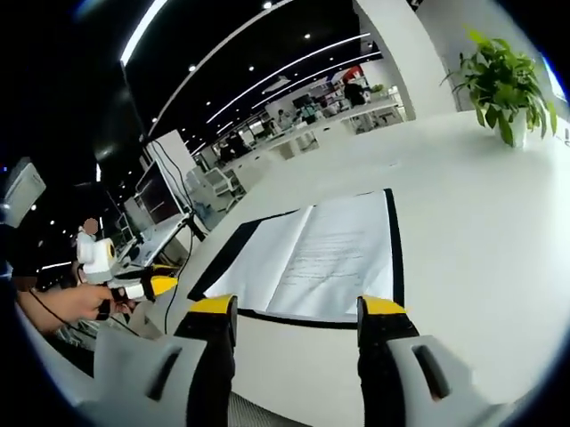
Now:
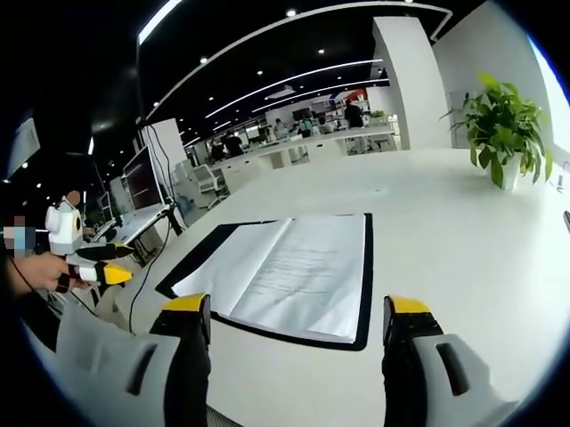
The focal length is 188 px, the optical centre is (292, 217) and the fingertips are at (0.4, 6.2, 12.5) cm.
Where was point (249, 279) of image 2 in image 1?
[281, 272]
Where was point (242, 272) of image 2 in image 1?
[273, 266]
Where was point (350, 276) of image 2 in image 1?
[379, 253]
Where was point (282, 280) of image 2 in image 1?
[314, 268]
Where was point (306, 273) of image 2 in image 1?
[336, 257]
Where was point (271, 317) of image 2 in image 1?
[307, 305]
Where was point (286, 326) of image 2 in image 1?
[323, 312]
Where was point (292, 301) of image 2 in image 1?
[326, 286]
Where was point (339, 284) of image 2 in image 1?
[370, 263]
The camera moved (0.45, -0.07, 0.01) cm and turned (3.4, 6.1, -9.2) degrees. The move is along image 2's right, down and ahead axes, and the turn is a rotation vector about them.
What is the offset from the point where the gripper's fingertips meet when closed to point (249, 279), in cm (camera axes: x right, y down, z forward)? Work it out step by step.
Same point in image 1: (281, 272)
Lens distortion: small
Corrected for the turn = (281, 272) rotated by (-3.4, -6.1, 9.2) degrees = (250, 281)
Parallax in y = 281 - 279 = 2 px, too small to triangulate
Estimated depth ≈ 31.9 cm
Right of the camera ≈ -7.7 cm
Down from the camera ≈ 11.2 cm
Offset = (right, down, depth) - fingertips = (-7.7, 11.2, 31.9) - (0.4, 6.2, 12.5) = (-8.1, 5.0, 19.4) cm
Between the fingers? no
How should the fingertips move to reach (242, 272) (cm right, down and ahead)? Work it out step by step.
Same point in image 1: (273, 266)
Lens distortion: small
Corrected for the turn = (273, 266) rotated by (-3.4, -6.1, 9.2) degrees = (243, 274)
Parallax in y = 274 - 272 = 2 px, too small to triangulate
Estimated depth ≈ 34.3 cm
Right of the camera ≈ -9.6 cm
Down from the camera ≈ 10.7 cm
Offset = (right, down, depth) - fingertips = (-9.6, 10.7, 34.3) - (0.4, 6.2, 12.5) = (-10.0, 4.5, 21.8) cm
Between the fingers? no
